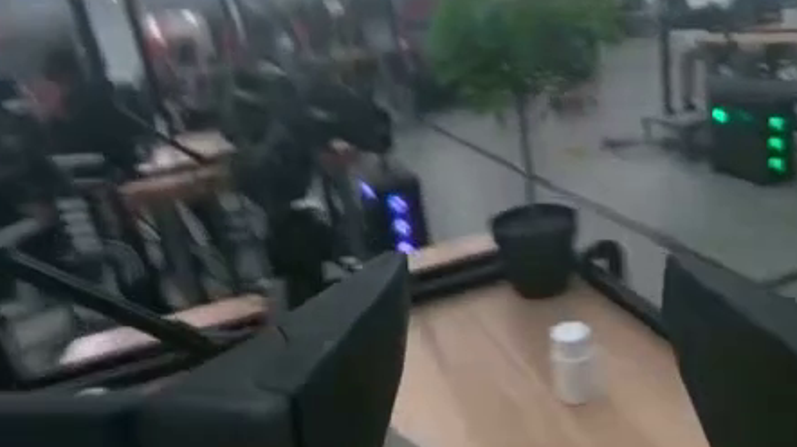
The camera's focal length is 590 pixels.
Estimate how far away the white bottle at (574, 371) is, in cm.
57.6
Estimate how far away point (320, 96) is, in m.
0.618
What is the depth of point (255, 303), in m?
0.832
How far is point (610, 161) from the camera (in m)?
4.401
